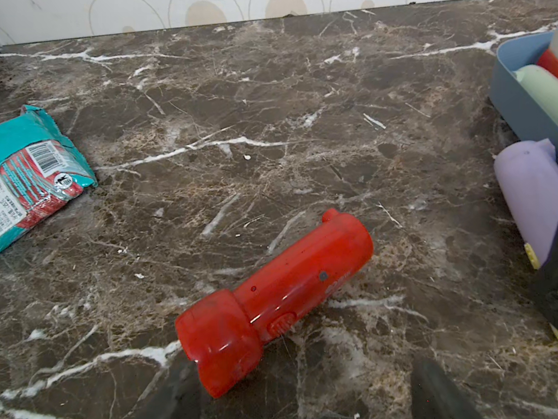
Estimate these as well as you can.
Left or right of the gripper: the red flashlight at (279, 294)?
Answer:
Left, judging by the image.
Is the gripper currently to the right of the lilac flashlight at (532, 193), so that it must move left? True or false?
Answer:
False
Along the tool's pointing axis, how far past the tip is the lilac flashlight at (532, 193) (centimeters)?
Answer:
Roughly 13.0 cm.
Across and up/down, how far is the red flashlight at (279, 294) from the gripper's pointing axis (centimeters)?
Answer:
It's 1.4 cm left and 4.8 cm down.
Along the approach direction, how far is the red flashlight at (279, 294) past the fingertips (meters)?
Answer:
Still 0.081 m.
